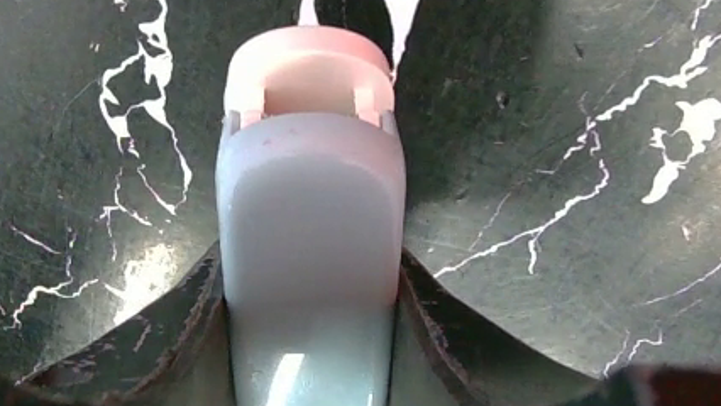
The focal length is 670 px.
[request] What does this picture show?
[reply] A smooth, pale blue-grey object with a pink end sits between the dark jaws of a gripper, over a dark surface with white veins.
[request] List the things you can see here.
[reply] Pale blue and pink object, gripper jaws, dark marble-patterned surface
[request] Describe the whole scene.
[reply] A rounded, shiny object, mostly pale blue-grey with a pink end, is in the middle of the view between two dark gripper jaws. Behind it is a dark greenish surface with jagged white veins, like marble. Bright light reflects off the surface at the lower left, and part of something dark red shows in the bottom right corner.
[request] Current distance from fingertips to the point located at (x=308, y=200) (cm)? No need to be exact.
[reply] 5 centimetres in a straight line.
